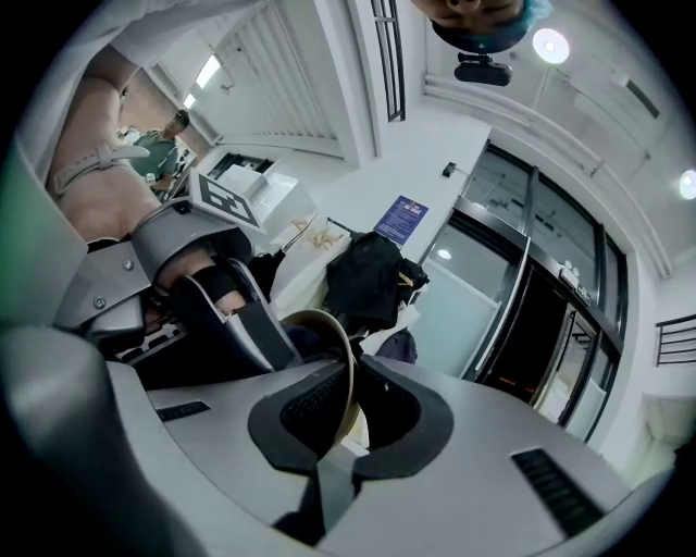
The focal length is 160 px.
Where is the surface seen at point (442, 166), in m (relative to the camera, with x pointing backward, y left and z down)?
(-1.394, -0.905, -1.158)

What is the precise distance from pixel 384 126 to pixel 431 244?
136.5cm

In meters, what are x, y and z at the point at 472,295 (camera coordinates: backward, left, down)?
(-1.346, -1.104, 0.160)

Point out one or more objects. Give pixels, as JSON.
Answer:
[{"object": "tan bowl", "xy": [338, 344]}]

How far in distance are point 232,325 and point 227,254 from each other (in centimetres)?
4.8

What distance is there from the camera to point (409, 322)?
32.76 inches

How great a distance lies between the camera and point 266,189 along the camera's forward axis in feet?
4.319

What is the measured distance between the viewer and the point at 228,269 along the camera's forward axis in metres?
0.085

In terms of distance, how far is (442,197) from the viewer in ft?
4.256

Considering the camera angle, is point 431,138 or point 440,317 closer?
point 440,317

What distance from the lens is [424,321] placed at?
1.364 m

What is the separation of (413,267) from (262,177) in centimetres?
158.7

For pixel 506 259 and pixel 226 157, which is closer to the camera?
pixel 506 259

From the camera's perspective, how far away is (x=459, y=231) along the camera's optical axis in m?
1.597

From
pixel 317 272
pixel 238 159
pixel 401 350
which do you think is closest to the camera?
pixel 401 350

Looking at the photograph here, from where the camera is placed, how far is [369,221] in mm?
1343

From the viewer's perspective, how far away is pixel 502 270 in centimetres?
139.7

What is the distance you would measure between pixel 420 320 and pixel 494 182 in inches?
88.60
